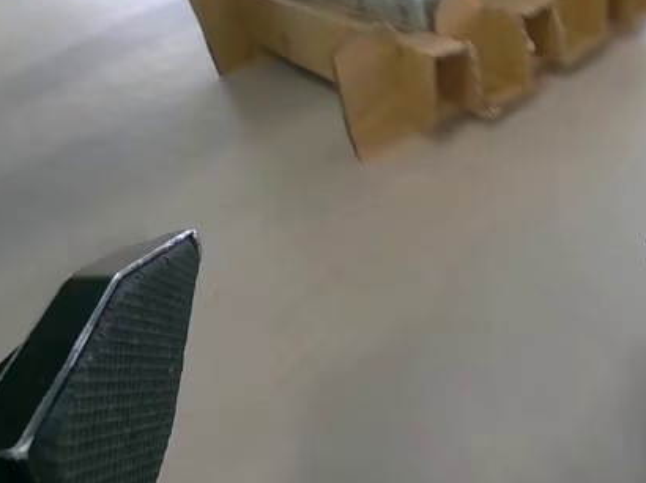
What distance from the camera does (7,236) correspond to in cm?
25.7

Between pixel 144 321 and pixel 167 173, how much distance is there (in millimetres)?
191

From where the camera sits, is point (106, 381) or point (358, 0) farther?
point (358, 0)

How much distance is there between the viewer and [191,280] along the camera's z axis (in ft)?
0.331

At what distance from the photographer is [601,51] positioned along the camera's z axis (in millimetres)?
253

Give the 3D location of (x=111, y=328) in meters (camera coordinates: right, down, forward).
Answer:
(-0.024, 0.010, 0.072)

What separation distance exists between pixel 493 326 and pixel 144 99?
0.793 feet

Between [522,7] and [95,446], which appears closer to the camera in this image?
[95,446]

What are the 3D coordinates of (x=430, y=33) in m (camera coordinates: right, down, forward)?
(0.040, -0.076, 0.222)

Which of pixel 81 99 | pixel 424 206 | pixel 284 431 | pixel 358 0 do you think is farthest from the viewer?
pixel 81 99

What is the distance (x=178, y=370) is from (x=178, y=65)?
0.297 metres

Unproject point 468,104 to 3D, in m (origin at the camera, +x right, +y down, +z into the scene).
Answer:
(0.054, -0.051, 0.224)

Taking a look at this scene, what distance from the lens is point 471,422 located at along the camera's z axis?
137mm

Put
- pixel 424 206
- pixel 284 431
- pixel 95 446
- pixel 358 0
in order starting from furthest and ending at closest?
pixel 358 0 > pixel 424 206 > pixel 284 431 > pixel 95 446

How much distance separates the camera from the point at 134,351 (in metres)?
0.078

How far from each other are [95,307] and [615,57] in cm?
24.2

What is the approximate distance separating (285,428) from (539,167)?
0.391ft

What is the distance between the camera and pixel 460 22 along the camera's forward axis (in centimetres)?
22.7

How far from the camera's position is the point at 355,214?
0.690 feet

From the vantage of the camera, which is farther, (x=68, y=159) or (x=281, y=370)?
(x=68, y=159)

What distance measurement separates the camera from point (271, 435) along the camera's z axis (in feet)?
0.485

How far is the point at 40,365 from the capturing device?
0.216 feet

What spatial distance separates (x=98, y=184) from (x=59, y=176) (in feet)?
0.093
